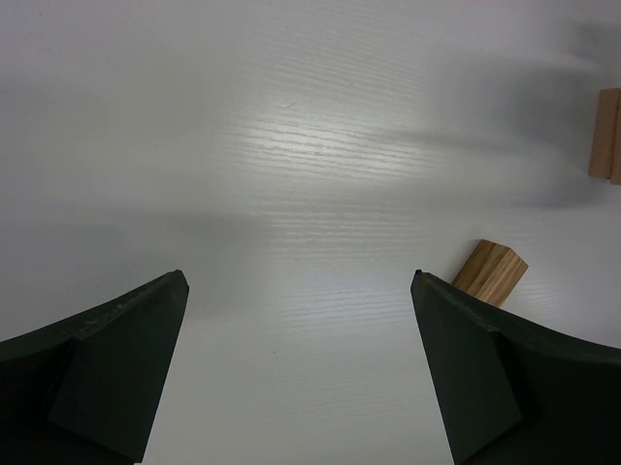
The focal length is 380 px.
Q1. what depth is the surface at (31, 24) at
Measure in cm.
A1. Around 18.7cm.

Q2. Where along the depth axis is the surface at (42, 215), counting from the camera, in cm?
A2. That's 20.7cm.

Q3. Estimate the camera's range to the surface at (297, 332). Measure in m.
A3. Somewhere near 0.278m.

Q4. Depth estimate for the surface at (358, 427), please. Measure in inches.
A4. 12.5in from the camera.

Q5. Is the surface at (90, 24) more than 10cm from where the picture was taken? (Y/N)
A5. Y

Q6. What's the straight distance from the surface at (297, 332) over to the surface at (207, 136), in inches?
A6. roughly 5.9in

